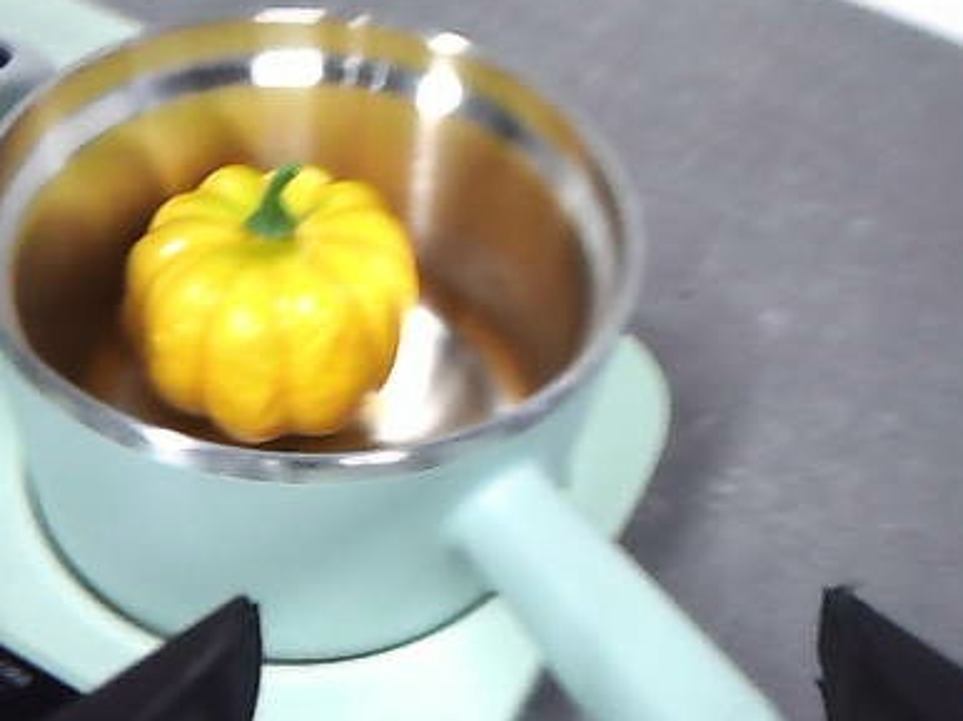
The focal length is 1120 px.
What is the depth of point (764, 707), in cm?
22.7
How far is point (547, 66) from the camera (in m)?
0.579
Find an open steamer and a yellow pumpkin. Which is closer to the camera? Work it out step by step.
Open steamer: pixel (293, 515), depth: about 23.5 cm
Yellow pumpkin: pixel (268, 298), depth: about 29.8 cm
Compare the depths: 23.5 < 29.8
Answer: open steamer
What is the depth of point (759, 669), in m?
0.369
